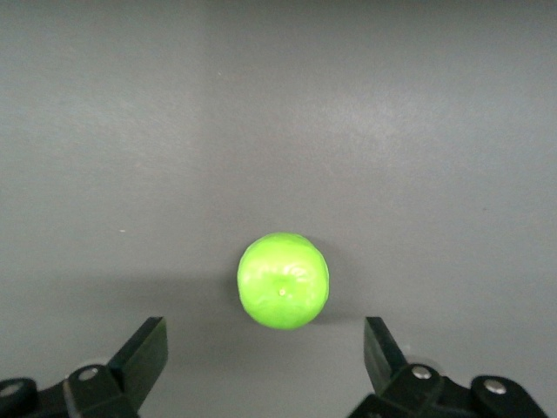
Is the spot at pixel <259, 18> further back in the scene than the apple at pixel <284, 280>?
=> Yep
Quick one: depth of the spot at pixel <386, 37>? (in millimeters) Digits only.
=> 304
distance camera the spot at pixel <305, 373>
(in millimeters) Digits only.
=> 317
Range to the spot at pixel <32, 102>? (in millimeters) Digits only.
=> 316
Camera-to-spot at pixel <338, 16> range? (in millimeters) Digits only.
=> 304
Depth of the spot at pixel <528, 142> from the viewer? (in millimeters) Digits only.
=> 303
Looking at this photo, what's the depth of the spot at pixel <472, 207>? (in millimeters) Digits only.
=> 307
